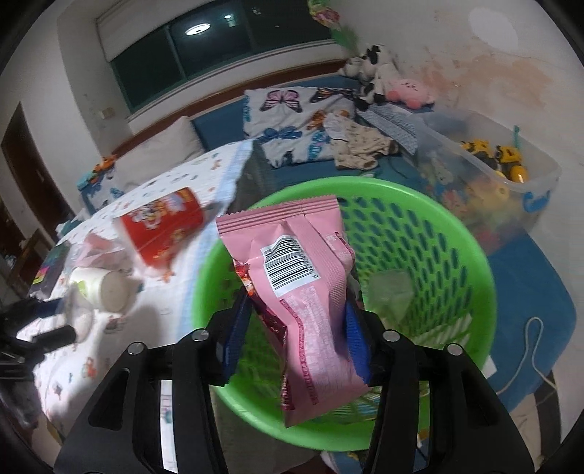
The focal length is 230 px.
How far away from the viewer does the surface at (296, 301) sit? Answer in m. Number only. 0.10
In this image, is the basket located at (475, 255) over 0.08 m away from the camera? yes
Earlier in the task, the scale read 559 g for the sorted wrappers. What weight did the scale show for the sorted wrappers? 559 g
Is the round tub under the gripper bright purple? No, the round tub is bright green.
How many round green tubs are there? One
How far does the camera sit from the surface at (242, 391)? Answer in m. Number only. 0.12
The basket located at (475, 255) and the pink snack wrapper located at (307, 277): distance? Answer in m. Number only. 0.17
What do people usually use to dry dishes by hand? A dish towel
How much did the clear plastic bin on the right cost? The photo can't show what the clear plastic bin cost.
